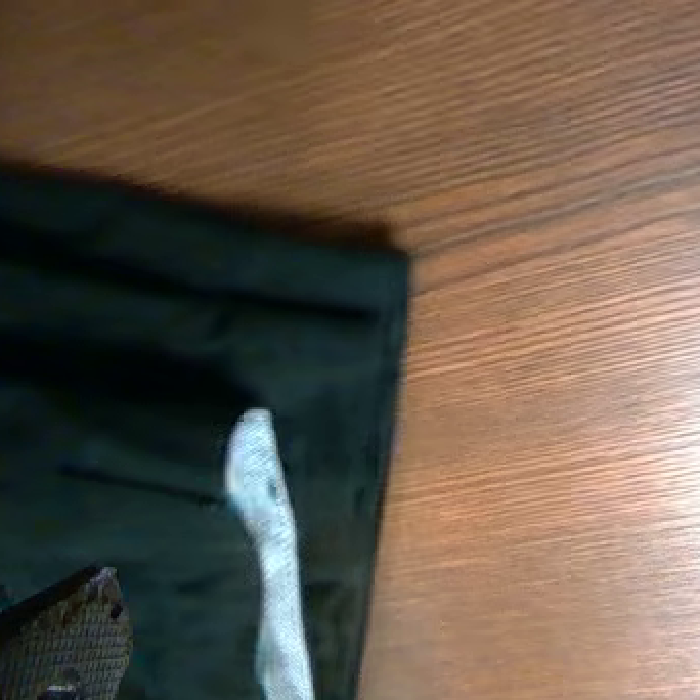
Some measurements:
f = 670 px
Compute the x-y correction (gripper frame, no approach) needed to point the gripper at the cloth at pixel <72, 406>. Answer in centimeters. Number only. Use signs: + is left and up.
(13.1, -4.2)
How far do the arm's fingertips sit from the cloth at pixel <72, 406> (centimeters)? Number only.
19.3
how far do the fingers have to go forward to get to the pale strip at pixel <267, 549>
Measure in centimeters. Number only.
12.9
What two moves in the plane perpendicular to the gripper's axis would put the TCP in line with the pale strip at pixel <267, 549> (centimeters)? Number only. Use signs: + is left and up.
(6.5, -10.0)
